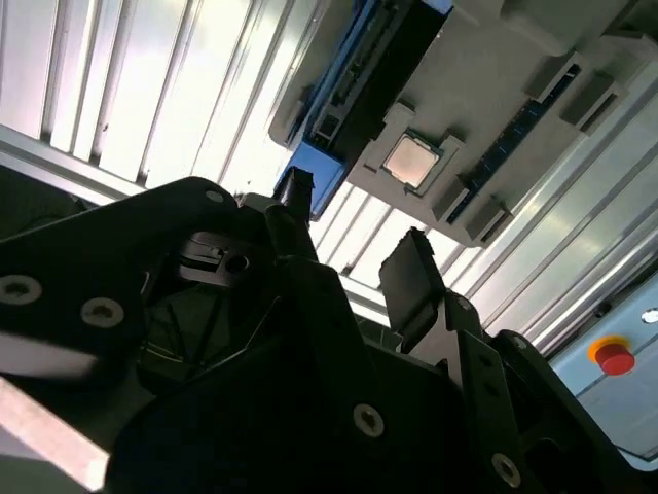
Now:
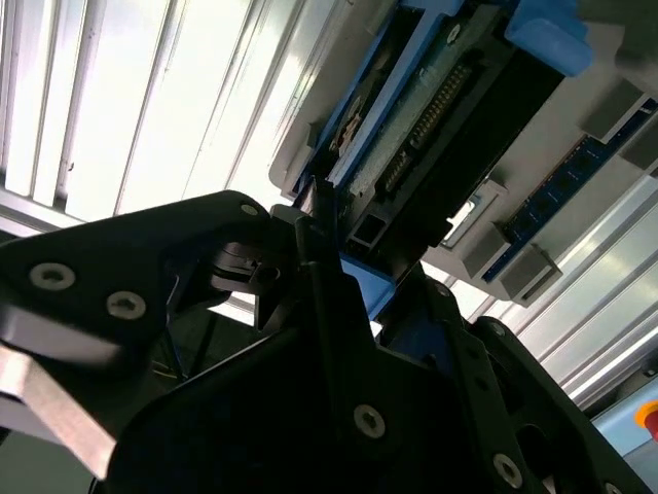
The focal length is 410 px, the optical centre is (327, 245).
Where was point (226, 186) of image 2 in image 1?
[234, 145]
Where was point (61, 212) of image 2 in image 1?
[95, 167]
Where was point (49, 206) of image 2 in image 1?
[86, 161]
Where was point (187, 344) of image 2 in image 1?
[193, 329]
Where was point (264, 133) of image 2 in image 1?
[265, 98]
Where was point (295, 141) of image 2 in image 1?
[290, 104]
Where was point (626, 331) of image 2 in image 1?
[579, 279]
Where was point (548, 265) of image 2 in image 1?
[502, 209]
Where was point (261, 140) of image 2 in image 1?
[263, 105]
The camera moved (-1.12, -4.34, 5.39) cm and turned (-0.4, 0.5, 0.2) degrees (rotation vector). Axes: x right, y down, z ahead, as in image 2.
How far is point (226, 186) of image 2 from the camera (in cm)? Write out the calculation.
Match in image 1: (234, 145)
Lens distortion: small
With the camera's turn undone = (234, 145) rotated by (0.4, -0.5, -0.2) degrees = (230, 142)
Parallax in y = 142 - 186 = -44 px
Pixels from centre = 142 - 245 = -103 px
Depth = (focal length * move down - pixels from centre * move ahead) / parallax = (410 * (-4.34) - (-103) * 5.39) / (-44) = (-1779.4 - (-555.17)) / (-44) = -1224.23 / (-44) = 27.8 cm
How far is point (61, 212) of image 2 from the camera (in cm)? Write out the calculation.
Match in image 1: (95, 167)
Lens distortion: small
With the camera's turn undone = (95, 167) rotated by (0.4, -0.5, -0.2) degrees = (90, 164)
Parallax in y = 164 - 212 = -48 px
Pixels from centre = 164 - 245 = -81 px
Depth = (focal length * move down - pixels from centre * move ahead) / parallax = (410 * (-4.34) - (-81) * 5.39) / (-48) = (-1779.4 - (-436.59)) / (-48) = -1342.81 / (-48) = 28.0 cm
